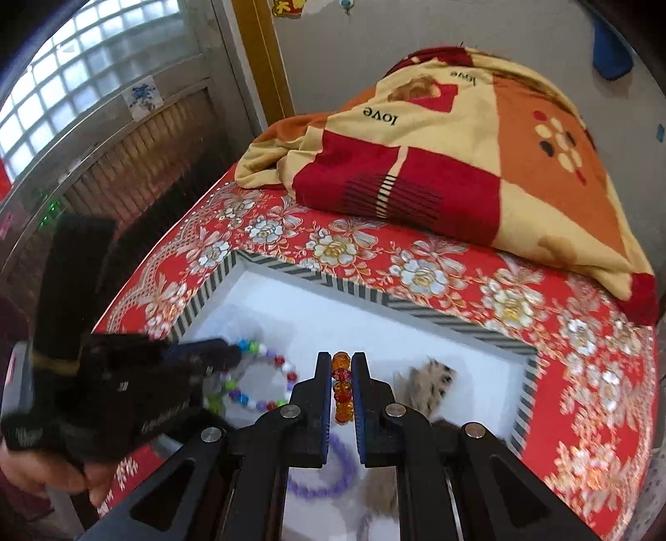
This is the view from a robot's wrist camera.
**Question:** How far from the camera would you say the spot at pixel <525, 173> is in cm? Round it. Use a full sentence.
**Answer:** The spot at pixel <525, 173> is at a depth of 24 cm.

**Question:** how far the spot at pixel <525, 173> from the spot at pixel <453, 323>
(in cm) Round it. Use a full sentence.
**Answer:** The 3D distance between the spot at pixel <525, 173> and the spot at pixel <453, 323> comes to 24 cm.

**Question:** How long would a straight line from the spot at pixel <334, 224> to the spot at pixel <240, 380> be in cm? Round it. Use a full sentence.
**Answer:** The real-world distance between the spot at pixel <334, 224> and the spot at pixel <240, 380> is approximately 22 cm.

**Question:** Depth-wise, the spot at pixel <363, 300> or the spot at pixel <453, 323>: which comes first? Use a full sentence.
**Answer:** Comparing how far the spot at pixel <363, 300> and the spot at pixel <453, 323> are from the camera, the nearer is the spot at pixel <453, 323>.

